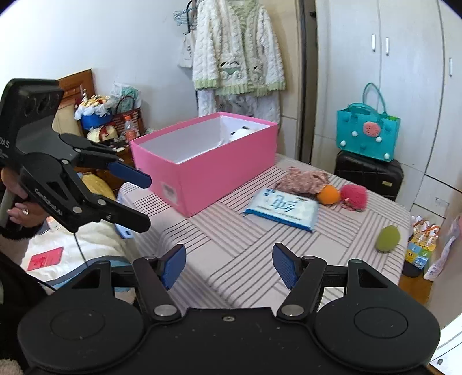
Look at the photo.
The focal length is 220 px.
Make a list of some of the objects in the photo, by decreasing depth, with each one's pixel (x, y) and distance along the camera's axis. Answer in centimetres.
plastic bottle: [130, 134]; 117.3 cm
blue basket: [93, 121]; 105.3 cm
cream knit cardigan: [237, 51]; 96.4 cm
black suitcase: [385, 178]; 78.8 cm
pink scrunched cloth: [296, 182]; 41.3 cm
orange fruit: [329, 195]; 38.6 cm
white blue wipes packet: [296, 211]; 37.7 cm
red fuzzy pouch: [355, 196]; 37.5 cm
pink box: [192, 164]; 34.7 cm
green fruit: [387, 239]; 28.1 cm

